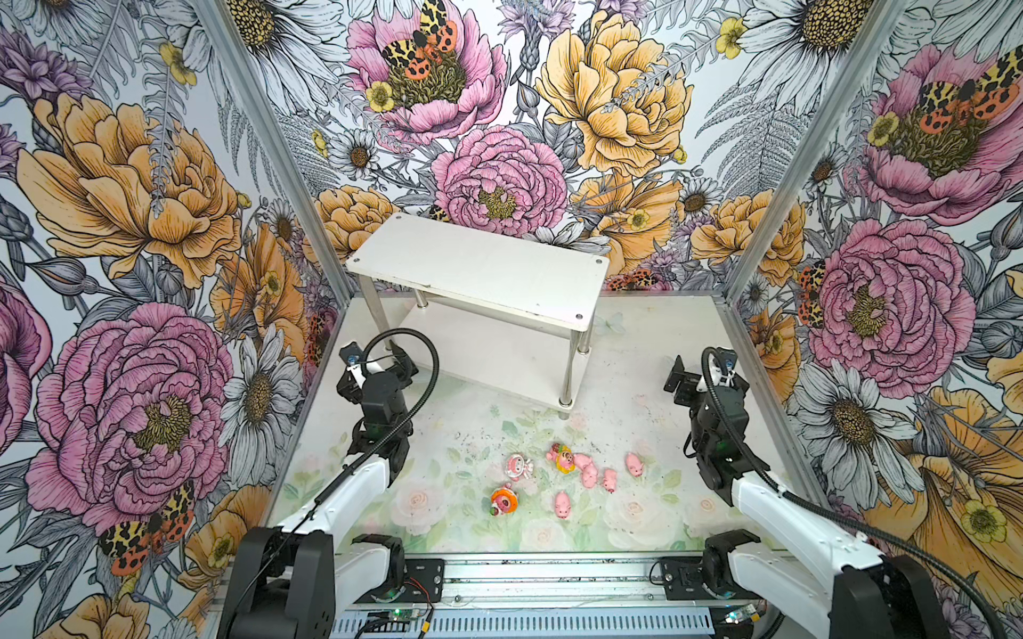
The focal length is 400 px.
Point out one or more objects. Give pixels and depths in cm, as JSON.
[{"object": "white hooded pink doll toy", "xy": [517, 467], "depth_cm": 85.5}, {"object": "pink bear orange donut toy", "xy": [504, 500], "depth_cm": 80.8}, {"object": "pink bear yellow flower toy", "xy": [563, 456], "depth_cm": 87.6}, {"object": "pink pig toy", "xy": [610, 476], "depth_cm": 86.3}, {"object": "pink pig toy left pair", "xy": [589, 474], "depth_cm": 85.2}, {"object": "pink pig toy front", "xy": [562, 501], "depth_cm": 82.6}]
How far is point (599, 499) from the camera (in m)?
0.848
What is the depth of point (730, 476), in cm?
60.3
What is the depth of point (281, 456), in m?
0.940
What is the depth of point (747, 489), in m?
0.581
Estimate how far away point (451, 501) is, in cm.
86.1
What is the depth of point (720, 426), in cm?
63.4
